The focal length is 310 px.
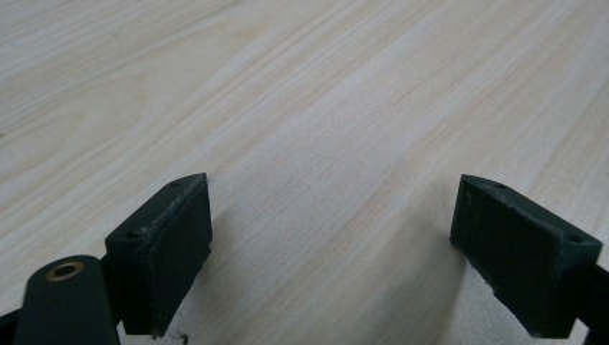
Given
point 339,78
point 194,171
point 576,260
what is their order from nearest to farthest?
point 576,260, point 194,171, point 339,78

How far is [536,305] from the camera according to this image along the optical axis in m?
0.065

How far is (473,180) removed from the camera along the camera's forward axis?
8.5 cm

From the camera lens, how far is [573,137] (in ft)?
0.409

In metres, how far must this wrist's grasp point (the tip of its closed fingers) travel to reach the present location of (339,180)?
0.006

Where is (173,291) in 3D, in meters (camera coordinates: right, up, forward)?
(-0.029, -0.027, 0.069)

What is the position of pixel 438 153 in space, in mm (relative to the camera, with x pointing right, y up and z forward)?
(53, 7, 122)

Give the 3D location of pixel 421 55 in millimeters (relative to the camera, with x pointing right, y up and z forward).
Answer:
(56, 55, 146)

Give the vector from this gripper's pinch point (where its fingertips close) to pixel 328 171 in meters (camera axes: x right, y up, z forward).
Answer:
(-0.001, 0.007, 0.005)

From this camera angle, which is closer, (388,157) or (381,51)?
(388,157)

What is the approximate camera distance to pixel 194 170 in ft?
0.388

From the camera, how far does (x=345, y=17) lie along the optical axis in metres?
0.159

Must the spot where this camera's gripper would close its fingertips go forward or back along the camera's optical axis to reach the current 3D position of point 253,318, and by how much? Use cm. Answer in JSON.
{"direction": "back", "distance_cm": 1.8}

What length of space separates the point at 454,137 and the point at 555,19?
0.326ft

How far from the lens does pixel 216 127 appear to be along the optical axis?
12.7cm

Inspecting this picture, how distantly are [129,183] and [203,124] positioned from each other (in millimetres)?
36

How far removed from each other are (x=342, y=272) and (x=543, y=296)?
53 mm

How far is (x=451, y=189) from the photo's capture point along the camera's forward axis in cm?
11.5

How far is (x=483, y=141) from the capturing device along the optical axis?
124 mm

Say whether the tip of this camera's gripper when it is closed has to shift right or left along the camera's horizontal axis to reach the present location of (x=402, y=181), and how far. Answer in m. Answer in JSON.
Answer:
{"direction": "right", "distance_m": 0.026}

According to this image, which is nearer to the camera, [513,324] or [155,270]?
[155,270]

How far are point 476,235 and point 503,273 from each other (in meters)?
0.012

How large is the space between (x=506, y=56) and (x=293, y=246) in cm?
13.3

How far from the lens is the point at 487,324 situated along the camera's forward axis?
0.094 m

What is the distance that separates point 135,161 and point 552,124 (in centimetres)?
16.9

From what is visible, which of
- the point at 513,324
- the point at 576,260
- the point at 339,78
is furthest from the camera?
the point at 339,78

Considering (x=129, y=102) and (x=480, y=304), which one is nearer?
(x=480, y=304)
